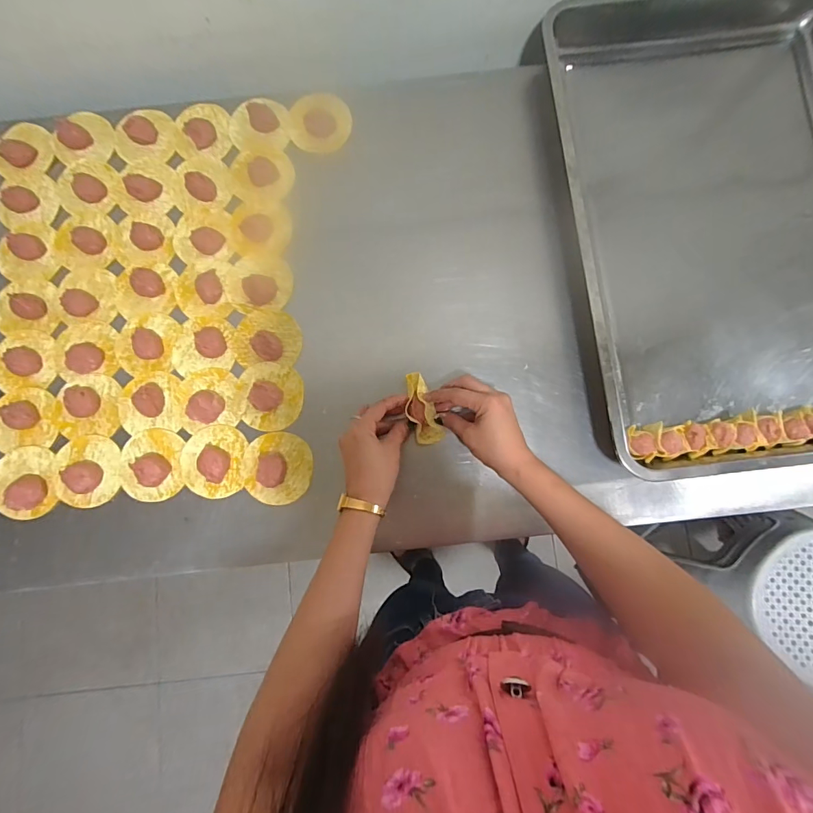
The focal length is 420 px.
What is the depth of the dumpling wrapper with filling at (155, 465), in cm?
48.7
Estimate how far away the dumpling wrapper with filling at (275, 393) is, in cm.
50.1
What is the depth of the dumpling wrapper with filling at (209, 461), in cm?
48.9
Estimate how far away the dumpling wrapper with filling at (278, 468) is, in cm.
48.9
